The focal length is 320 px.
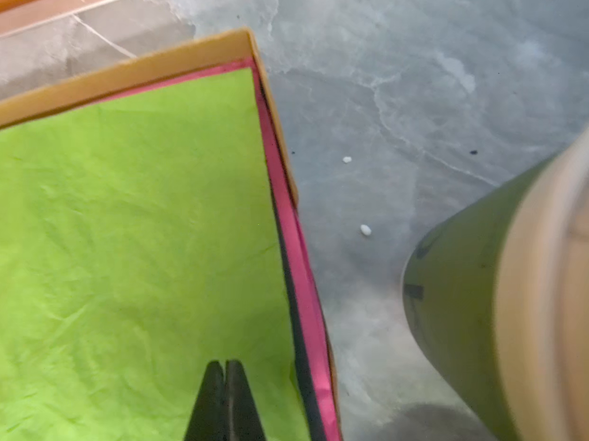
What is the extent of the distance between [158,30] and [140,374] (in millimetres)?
181

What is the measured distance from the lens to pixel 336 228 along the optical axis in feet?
0.535

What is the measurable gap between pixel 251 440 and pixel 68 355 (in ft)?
0.280

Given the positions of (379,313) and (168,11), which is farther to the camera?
(168,11)

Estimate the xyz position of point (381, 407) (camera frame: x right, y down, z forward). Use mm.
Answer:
(34, 74, 153)

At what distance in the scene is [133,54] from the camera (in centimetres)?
18.0

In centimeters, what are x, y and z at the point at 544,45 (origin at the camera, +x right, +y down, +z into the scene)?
(11.4, -7.8, 17.4)

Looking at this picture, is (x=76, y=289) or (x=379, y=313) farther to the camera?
(x=379, y=313)

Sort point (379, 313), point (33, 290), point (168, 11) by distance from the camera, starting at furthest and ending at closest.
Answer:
point (168, 11) → point (379, 313) → point (33, 290)

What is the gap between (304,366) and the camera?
0.386 ft

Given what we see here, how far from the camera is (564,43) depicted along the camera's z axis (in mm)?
173

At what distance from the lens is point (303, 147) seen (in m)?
0.168

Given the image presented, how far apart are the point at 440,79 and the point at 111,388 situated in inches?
7.69

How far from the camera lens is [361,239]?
16.2 centimetres

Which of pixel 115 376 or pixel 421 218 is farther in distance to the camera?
pixel 421 218

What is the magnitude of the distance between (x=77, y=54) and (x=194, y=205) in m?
0.158

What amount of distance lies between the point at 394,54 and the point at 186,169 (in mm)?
124

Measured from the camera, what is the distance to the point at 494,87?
0.171 m

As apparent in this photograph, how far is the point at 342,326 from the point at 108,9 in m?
0.231

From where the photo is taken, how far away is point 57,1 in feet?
0.645

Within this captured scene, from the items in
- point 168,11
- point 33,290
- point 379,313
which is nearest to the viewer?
point 33,290

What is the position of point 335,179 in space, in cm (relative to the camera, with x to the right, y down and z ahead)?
(1.8, -2.0, 16.6)

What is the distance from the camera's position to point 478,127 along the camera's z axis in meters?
0.169
